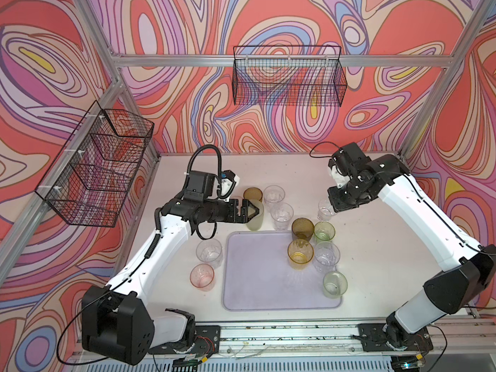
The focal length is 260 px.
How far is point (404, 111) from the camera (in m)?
1.099
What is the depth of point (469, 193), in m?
0.856
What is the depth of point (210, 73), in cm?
97.1
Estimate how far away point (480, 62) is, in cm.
82.0
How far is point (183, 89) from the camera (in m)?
1.017
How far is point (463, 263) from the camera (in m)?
0.425
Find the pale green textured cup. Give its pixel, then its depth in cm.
(335, 283), 84.7 cm
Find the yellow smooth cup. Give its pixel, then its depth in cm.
(300, 252), 91.6 cm
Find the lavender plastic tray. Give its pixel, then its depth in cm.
(259, 274), 87.0 cm
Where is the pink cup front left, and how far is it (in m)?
(202, 276), 0.860 m
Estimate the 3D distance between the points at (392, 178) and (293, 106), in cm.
67.4
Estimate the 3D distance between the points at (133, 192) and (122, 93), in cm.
39.4
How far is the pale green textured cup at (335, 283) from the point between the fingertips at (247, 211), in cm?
37.3
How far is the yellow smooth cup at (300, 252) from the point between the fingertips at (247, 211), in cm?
26.2
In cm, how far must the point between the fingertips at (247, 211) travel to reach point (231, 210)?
10.7
